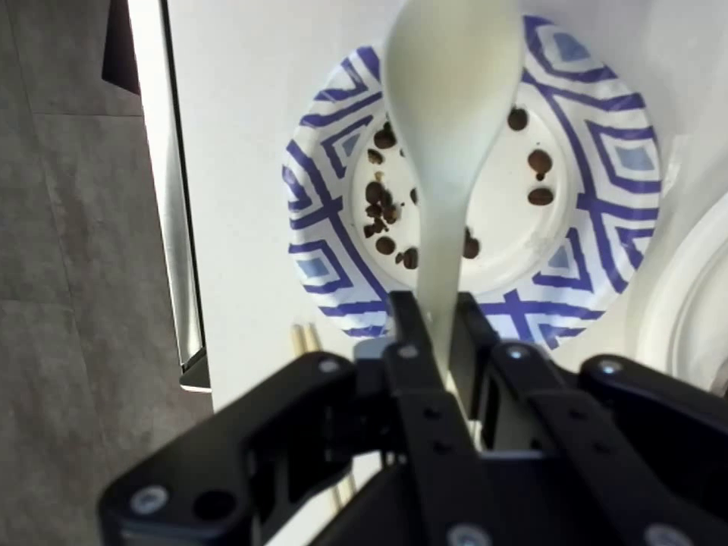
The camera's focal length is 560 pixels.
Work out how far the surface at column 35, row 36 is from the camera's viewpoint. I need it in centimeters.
Maybe 110.1 centimeters.
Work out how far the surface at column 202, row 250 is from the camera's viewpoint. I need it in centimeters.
Maybe 28.4 centimeters.
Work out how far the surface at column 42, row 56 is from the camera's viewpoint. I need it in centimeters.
Maybe 111.8 centimeters.
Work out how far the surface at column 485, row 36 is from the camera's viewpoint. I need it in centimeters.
Maybe 15.8 centimeters.
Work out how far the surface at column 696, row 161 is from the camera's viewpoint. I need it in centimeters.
Maybe 24.7 centimeters.
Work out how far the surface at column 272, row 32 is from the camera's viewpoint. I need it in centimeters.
Maybe 23.7 centimeters.
